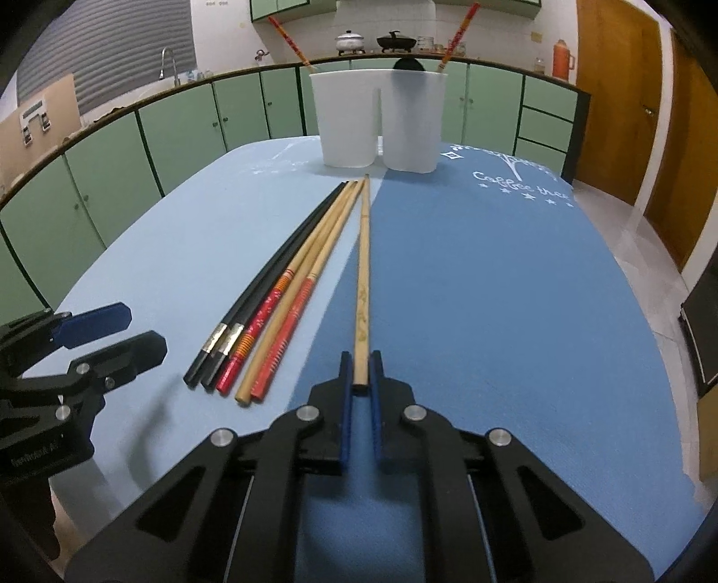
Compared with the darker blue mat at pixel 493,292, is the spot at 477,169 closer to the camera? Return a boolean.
false
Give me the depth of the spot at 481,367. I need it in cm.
12.5 cm
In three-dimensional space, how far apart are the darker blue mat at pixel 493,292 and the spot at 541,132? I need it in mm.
1875 mm
